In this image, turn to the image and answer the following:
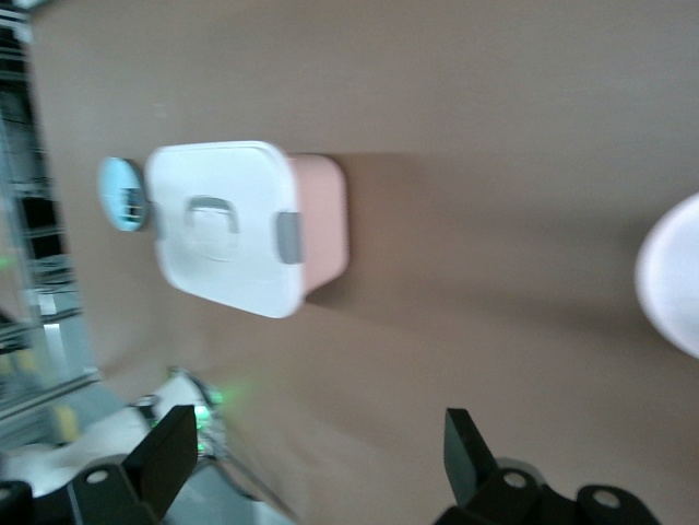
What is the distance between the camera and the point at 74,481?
0.104 metres

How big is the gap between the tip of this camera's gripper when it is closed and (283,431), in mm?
803

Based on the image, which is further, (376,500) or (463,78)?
(376,500)

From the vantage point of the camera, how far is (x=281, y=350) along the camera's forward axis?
0.836 meters

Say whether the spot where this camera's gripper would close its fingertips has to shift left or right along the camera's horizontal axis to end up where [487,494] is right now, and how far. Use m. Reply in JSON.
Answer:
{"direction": "right", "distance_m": 0.043}

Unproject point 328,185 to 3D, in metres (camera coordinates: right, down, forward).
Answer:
(-0.034, -0.112, 0.601)

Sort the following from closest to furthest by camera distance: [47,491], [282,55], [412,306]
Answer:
[412,306], [282,55], [47,491]

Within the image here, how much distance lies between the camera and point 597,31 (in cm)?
41.5

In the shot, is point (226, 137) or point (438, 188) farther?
point (226, 137)

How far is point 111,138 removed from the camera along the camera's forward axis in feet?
3.489

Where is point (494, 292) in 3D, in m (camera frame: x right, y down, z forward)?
(0.182, 0.036, 0.542)

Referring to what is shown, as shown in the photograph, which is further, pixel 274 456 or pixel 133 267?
pixel 133 267

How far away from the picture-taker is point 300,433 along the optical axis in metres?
0.861

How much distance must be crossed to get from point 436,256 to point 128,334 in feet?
3.539

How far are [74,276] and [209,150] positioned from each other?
1157mm

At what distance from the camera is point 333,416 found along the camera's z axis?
78.6 cm

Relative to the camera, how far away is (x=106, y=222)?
1192mm

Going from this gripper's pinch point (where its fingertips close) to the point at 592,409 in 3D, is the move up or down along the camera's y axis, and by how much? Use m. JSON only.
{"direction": "down", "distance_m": 0.114}

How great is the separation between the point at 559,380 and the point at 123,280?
114.9 cm

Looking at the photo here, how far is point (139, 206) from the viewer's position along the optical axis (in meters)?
1.027

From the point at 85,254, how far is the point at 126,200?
409mm

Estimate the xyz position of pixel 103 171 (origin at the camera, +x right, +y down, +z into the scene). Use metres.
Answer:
(-0.654, -0.244, 1.101)

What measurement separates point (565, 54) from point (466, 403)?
45.4 centimetres

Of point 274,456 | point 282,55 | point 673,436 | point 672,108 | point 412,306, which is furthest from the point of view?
point 274,456

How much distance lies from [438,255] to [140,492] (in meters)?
0.504

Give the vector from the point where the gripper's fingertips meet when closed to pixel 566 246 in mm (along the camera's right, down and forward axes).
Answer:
(254, -80, 314)

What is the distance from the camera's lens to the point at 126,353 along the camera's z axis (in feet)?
4.339
